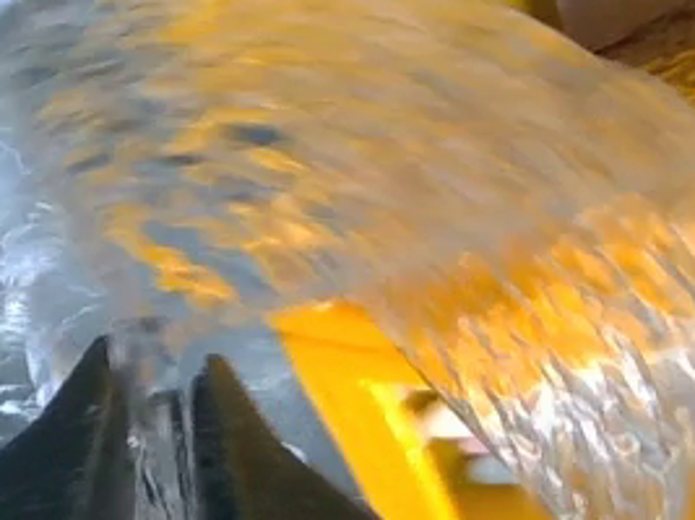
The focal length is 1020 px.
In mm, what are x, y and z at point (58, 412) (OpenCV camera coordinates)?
(-32, 17, 110)

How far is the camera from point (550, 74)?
165 mm

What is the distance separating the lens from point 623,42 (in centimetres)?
26.7

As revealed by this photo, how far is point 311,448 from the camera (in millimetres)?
329

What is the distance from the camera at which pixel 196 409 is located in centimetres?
11.5

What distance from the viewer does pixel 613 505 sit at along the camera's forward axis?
16.1cm

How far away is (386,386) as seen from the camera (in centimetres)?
27.3

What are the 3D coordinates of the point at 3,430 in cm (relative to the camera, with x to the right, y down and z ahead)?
(-10.2, 5.1, 29.5)

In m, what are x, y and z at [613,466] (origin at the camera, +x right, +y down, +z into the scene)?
(0.039, 0.031, 0.160)

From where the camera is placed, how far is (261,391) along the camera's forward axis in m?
0.312

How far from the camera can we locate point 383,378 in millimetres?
269

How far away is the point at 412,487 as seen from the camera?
0.290 metres
